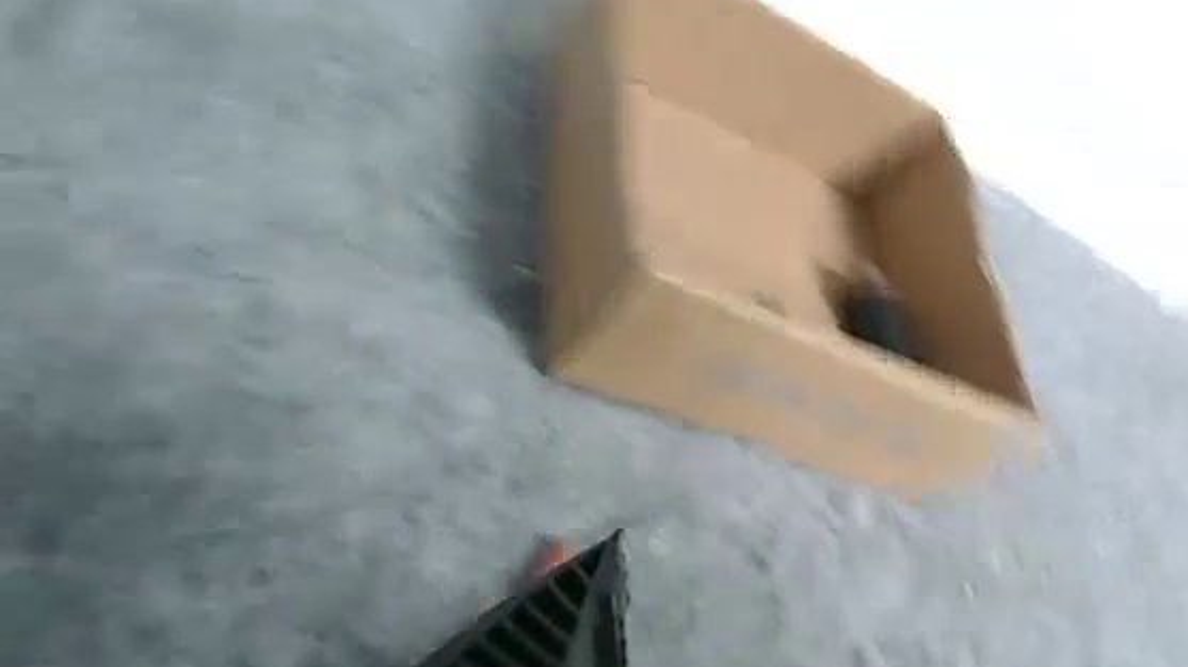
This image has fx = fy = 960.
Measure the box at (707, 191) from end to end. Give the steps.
Actual span ~ 16.2 cm
Edges: (548, 137), (996, 291)
Apparent span = sqrt((996 - 548)**2 + (291 - 137)**2) = 474 px
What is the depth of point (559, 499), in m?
0.246
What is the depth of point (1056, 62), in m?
0.452
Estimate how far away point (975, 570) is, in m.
0.330
